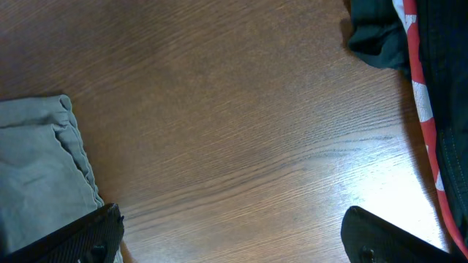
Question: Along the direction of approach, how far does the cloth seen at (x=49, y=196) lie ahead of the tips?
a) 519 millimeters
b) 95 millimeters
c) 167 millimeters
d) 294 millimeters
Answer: c) 167 millimeters

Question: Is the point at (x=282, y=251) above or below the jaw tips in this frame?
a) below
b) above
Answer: a) below

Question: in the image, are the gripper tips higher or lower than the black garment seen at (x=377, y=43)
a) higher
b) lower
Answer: b) lower

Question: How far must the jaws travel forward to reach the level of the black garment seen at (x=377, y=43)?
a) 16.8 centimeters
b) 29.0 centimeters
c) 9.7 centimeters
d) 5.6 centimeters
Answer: a) 16.8 centimeters

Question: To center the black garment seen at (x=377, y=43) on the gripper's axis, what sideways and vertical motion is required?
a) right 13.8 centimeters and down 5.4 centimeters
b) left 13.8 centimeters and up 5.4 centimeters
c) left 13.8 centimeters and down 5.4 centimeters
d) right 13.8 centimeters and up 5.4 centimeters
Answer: d) right 13.8 centimeters and up 5.4 centimeters

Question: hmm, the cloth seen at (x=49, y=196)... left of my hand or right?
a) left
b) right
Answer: a) left

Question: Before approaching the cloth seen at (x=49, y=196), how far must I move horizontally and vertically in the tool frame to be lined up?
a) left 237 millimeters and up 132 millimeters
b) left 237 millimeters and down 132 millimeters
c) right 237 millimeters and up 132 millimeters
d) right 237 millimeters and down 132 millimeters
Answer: b) left 237 millimeters and down 132 millimeters

